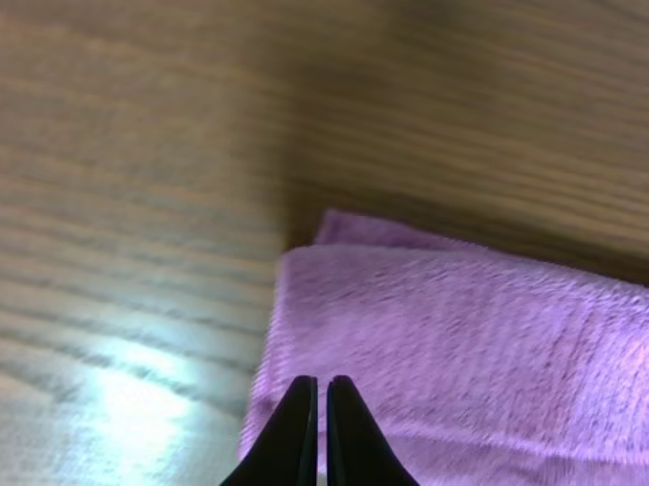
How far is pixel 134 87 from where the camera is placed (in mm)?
162

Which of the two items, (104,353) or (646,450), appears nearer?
(104,353)

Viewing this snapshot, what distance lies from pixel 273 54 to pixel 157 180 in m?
0.065

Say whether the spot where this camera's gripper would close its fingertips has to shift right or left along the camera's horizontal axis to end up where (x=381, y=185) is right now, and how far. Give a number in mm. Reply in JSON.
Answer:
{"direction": "right", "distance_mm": 25}

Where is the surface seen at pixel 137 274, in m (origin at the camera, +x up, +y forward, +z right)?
(-0.012, 0.170, -0.073)

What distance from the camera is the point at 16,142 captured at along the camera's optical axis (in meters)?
0.159

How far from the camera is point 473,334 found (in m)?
0.171

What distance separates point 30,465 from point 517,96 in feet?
0.817

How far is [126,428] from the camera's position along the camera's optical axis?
0.177m

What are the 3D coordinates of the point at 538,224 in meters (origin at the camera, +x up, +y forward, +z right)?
(0.008, 0.190, 0.092)

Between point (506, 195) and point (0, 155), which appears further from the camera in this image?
point (506, 195)

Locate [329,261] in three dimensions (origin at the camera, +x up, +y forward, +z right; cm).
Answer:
(-0.7, 16.3, 0.2)

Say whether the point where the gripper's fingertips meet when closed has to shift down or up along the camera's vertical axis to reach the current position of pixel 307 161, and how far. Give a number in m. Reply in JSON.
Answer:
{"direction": "up", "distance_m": 0.066}

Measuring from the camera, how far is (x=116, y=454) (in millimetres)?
178

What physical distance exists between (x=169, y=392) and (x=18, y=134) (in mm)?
114

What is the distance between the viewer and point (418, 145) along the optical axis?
179 millimetres

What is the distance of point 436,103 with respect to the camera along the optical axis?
178mm

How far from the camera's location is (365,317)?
163 mm

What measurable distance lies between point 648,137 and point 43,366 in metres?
0.270

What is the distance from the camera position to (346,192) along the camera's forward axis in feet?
0.581

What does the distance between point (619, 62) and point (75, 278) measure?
0.240 meters

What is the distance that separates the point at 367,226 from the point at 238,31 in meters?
0.089

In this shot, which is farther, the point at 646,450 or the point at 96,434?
the point at 646,450

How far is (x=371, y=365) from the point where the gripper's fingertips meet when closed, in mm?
77

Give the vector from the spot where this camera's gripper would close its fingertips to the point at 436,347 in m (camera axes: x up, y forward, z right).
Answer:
(-0.007, 0.076, 0.045)
